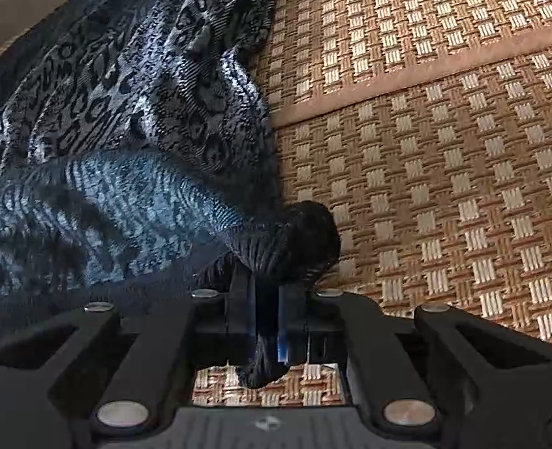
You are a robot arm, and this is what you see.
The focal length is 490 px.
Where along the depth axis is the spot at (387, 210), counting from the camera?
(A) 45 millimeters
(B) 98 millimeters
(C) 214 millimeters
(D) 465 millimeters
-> C
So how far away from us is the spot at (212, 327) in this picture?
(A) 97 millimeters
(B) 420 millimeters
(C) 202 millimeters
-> A
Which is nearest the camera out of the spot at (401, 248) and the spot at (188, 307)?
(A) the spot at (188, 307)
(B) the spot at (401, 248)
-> A
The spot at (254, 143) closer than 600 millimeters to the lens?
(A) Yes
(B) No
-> A
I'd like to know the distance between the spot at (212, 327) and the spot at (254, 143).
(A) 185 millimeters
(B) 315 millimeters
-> A
